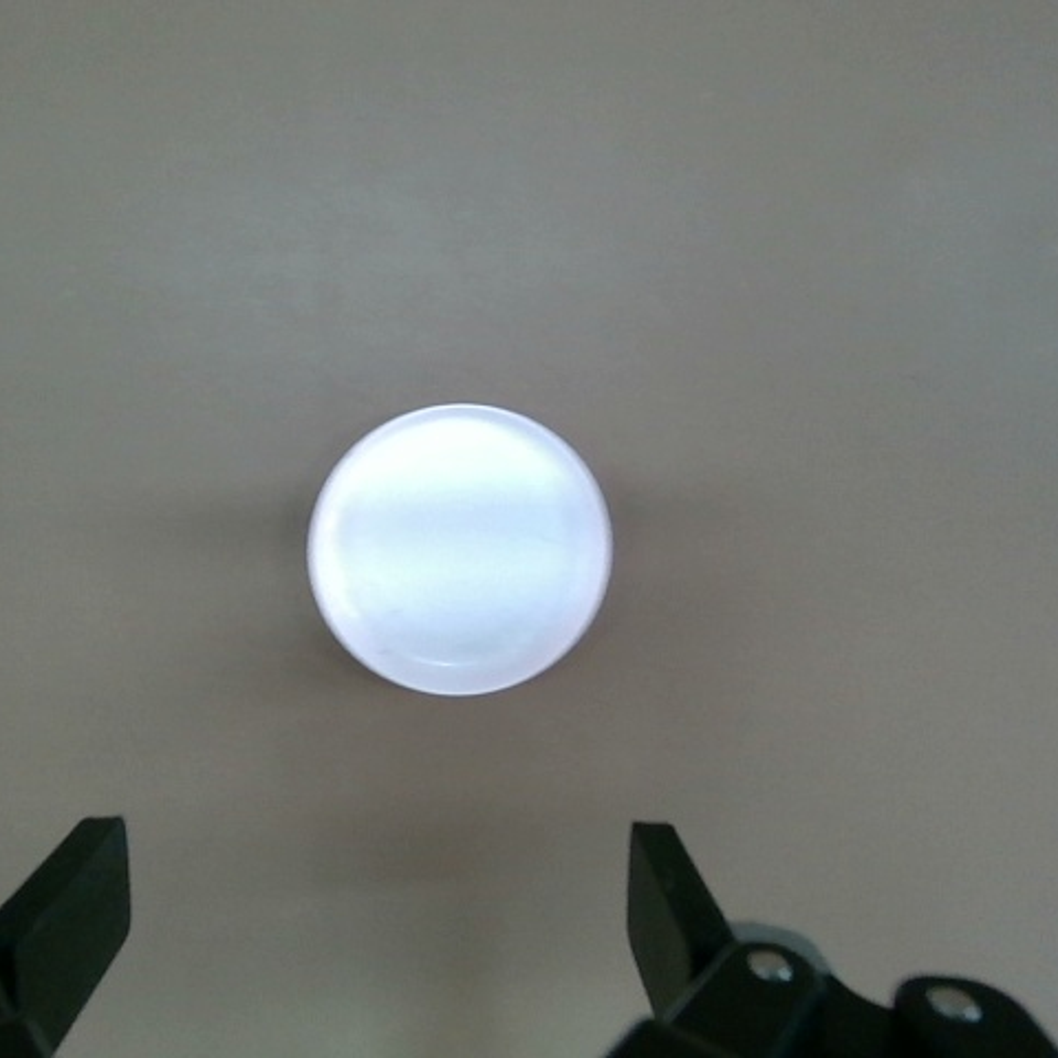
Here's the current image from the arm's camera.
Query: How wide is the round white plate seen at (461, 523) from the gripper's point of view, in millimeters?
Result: It's about 185 mm across.
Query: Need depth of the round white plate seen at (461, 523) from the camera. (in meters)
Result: Roughly 0.53 m from the viewpoint.
